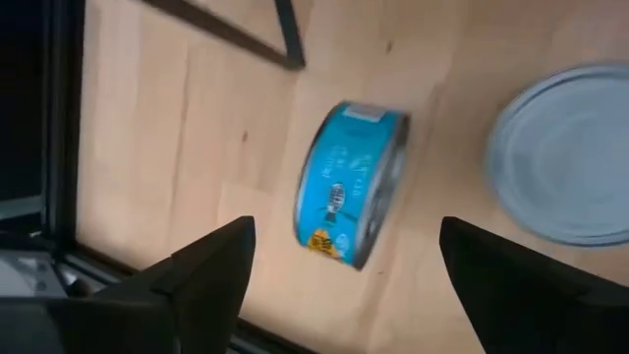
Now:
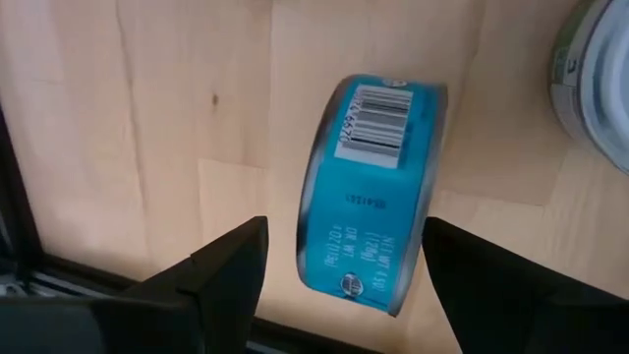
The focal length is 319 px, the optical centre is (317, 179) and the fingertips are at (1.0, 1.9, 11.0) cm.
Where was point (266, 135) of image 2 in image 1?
[278, 168]
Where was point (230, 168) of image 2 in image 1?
[246, 190]
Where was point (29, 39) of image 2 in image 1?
[118, 73]
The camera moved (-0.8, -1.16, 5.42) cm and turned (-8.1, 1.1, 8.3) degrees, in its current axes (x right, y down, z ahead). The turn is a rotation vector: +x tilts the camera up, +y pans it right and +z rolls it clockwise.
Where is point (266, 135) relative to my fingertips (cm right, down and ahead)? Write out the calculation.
In image 1: (278, 168)
Lens distortion: small
Without the rotation = (278, 168) rotated by (8.1, -1.1, -8.3) degrees = (267, 129)
Disparity in y = 129 - 135 = -6 px, too small to triangulate
Depth ≈ 17.9 cm
Right of the camera = (x - centre x) · depth / focal length = (266 - 317) · 17.9 / 319 = -2.9 cm
Down from the camera = (y - centre y) · depth / focal length = (135 - 179) · 17.9 / 319 = -2.5 cm
From the fingertips = (right, down, depth) - fingertips = (-2.9, -2.5, 17.9) - (1.0, 1.9, 11.0) = (-3.9, -4.4, 6.9) cm
Would closing now pinch that exact spot? no
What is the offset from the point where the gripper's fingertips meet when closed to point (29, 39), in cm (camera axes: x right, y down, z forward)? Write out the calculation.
In image 1: (118, 73)
Lens distortion: small
Without the rotation = (118, 73) rotated by (8.1, -1.1, -8.3) degrees = (81, 52)
Disparity in x = 81 - 29 = 52 px
Pixels from centre = 81 - 317 = -236 px
Depth = (focal length · move right - pixels from centre · move ahead) / disparity = (319 · (-0.8) - (-236) · 5.42) / 52 = (-255.2 - (-1279.12)) / 52 = 1023.92 / 52 = 19.7 cm
Right of the camera ≈ -18.0 cm
Down from the camera ≈ -8.7 cm
From the fingertips = (right, down, depth) - fingertips = (-18.0, -8.7, 19.7) - (1.0, 1.9, 11.0) = (-19.0, -10.6, 8.7) cm
Would closing now pinch that exact spot? no
